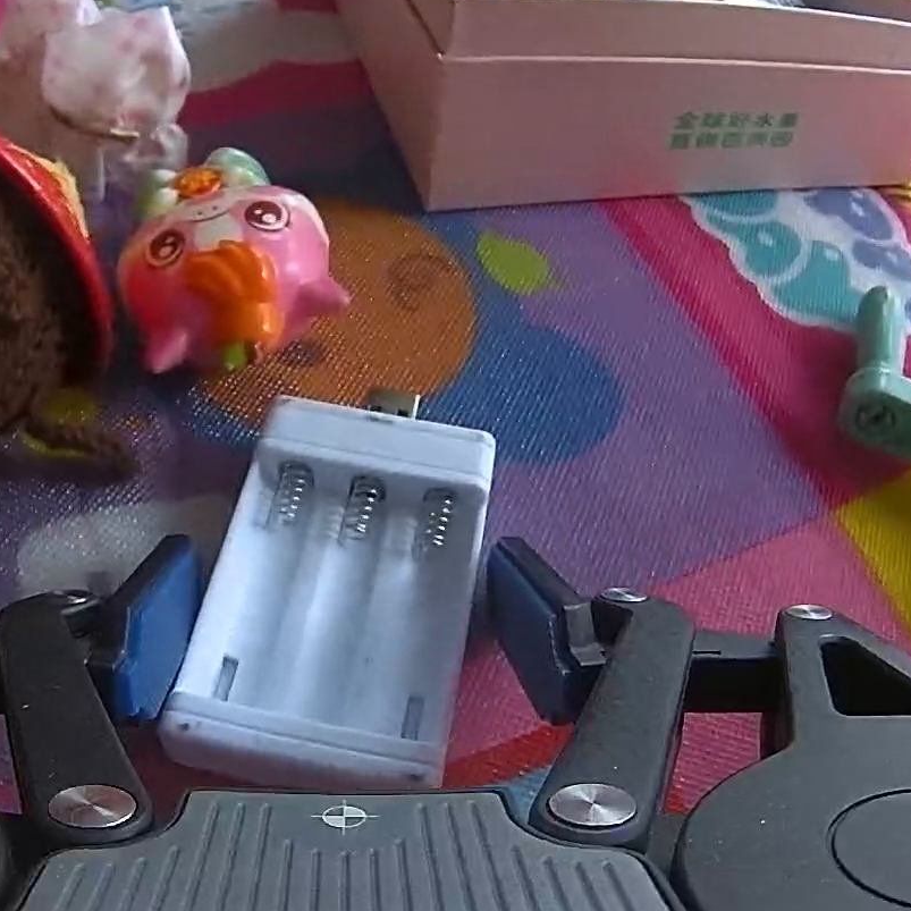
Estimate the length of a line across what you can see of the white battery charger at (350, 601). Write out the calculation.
True size ≈ 4.4 cm
Opposite edges: (211, 574), (469, 625)
Size in pixels = √((469 - 211)² + (625 - 574)²) = 263 px
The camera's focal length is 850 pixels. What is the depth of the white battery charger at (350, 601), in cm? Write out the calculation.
Depth = focal length · true size / size in pixels = 850 · 4.4 / 263 = 14.2 cm
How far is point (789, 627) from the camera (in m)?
0.085
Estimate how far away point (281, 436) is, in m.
0.154
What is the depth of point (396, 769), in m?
0.114
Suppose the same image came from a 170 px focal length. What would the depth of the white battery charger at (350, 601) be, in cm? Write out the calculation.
Depth = focal length · true size / size in pixels = 170 · 4.4 / 263 = 2.8 cm
